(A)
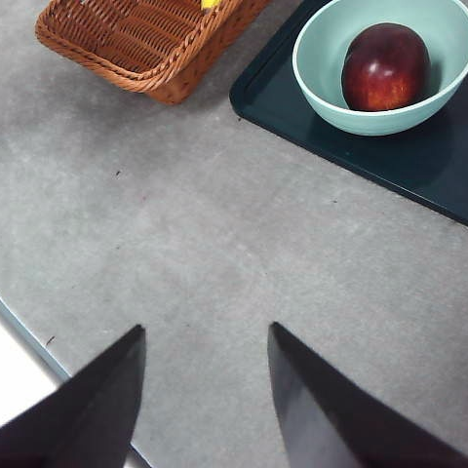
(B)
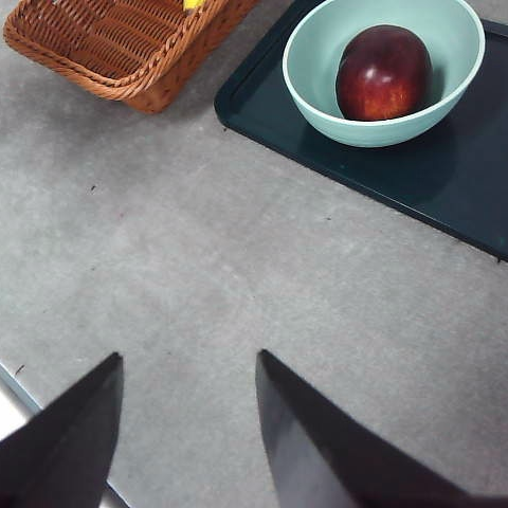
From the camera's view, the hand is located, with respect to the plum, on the left.
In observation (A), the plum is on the right.
